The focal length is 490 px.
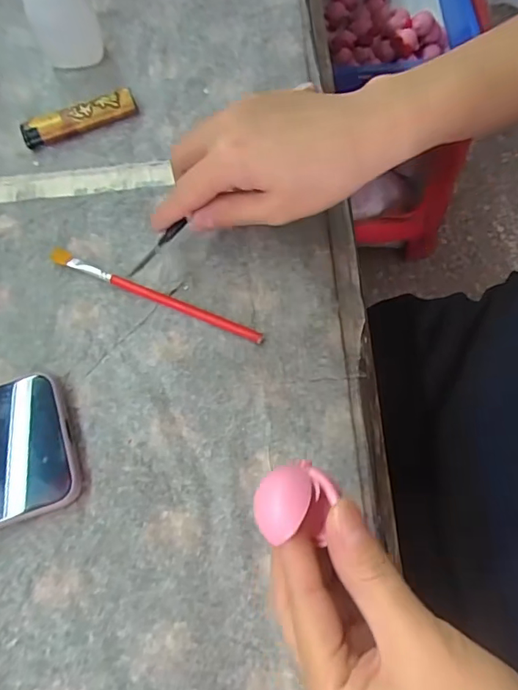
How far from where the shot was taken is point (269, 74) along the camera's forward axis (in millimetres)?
360

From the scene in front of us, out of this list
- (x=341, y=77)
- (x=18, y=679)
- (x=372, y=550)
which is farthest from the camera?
(x=341, y=77)

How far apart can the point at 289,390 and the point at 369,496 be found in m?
0.071

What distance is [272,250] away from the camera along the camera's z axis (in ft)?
1.008

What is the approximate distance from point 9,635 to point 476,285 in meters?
1.112

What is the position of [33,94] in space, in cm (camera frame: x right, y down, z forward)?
(-16.8, -18.7, 36.5)

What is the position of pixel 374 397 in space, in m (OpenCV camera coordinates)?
(0.069, 0.031, 0.292)

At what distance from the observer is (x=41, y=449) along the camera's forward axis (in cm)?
26.0

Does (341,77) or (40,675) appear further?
(341,77)

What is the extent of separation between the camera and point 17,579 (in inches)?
9.94

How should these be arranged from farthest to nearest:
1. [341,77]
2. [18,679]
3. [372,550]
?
[341,77]
[18,679]
[372,550]

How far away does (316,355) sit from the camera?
284 mm

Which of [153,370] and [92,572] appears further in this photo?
[153,370]

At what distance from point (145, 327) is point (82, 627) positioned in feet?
0.528

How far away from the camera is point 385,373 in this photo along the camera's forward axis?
397 mm

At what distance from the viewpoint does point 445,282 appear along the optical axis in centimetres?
112.9

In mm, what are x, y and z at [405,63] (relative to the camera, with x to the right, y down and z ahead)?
(206, -395, 687)

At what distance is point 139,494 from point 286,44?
335 millimetres

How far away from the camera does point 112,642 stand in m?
0.241

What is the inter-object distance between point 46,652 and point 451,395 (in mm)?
303

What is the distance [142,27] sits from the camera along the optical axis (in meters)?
0.381

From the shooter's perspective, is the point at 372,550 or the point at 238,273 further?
the point at 238,273

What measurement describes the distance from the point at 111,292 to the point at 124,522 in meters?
0.135
